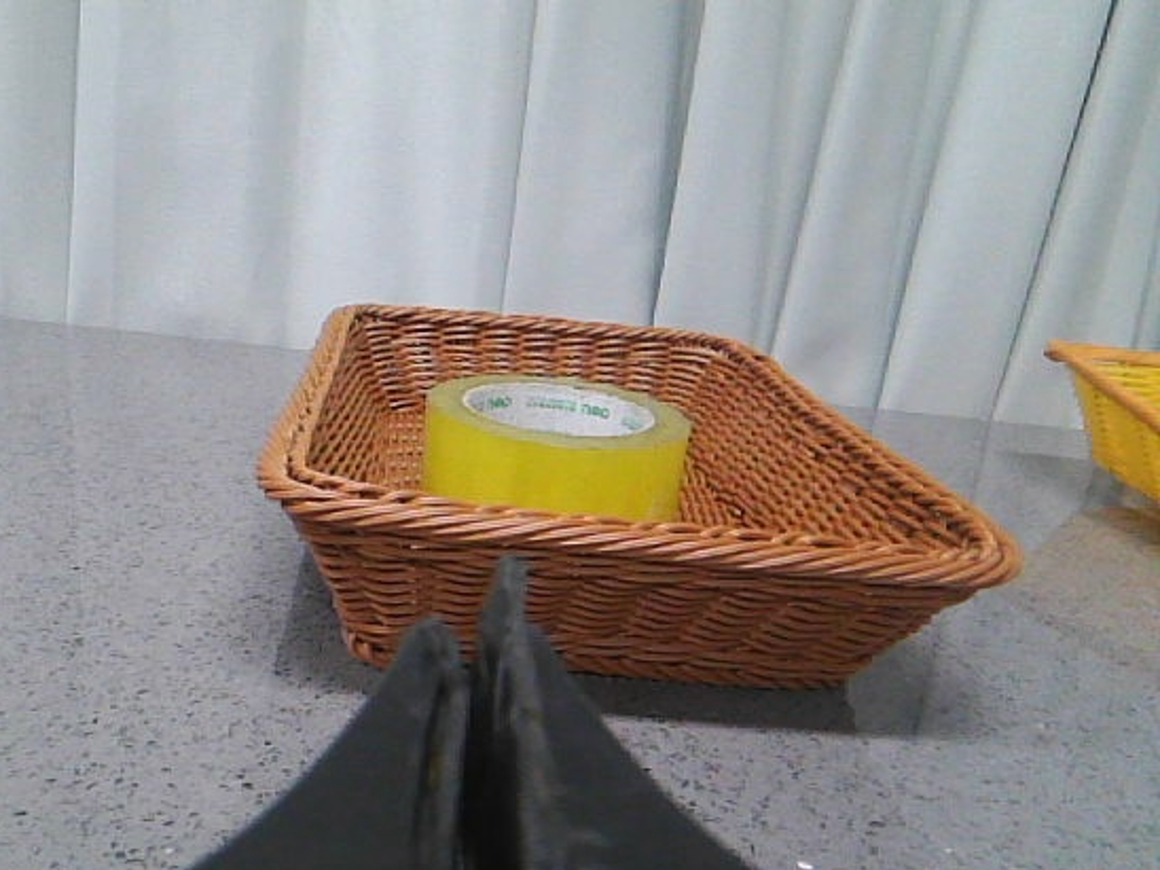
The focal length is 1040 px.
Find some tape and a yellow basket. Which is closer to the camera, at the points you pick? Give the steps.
Tape: pixel (578, 445), depth: about 38.7 cm
Yellow basket: pixel (1114, 379), depth: about 60.5 cm
Comparison: 38.7 < 60.5
Answer: tape
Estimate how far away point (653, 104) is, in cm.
74.3
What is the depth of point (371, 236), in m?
0.763
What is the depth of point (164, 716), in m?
0.303
